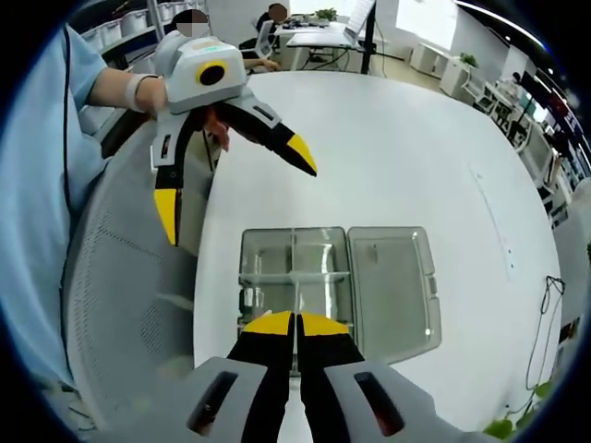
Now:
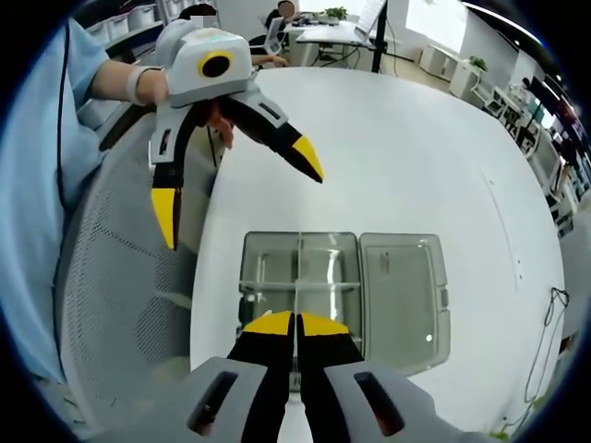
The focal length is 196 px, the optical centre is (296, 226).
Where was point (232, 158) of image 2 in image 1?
[228, 159]
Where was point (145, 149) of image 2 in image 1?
[147, 153]
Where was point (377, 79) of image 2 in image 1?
[366, 81]
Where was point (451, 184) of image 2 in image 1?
[438, 179]
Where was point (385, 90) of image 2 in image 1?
[375, 92]
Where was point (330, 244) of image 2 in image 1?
[323, 238]
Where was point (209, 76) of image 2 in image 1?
[205, 84]
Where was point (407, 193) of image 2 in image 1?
[394, 189]
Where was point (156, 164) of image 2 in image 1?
[158, 167]
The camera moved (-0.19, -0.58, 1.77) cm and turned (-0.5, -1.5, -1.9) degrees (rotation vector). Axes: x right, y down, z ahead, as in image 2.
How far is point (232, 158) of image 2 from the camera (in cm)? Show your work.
Same point in image 1: (228, 159)
Lens distortion: too large to triangulate
Estimated depth ≈ 31.0 cm
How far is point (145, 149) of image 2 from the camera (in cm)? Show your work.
Same point in image 1: (147, 153)
Lens distortion: too large to triangulate
Estimated depth ≈ 18.7 cm
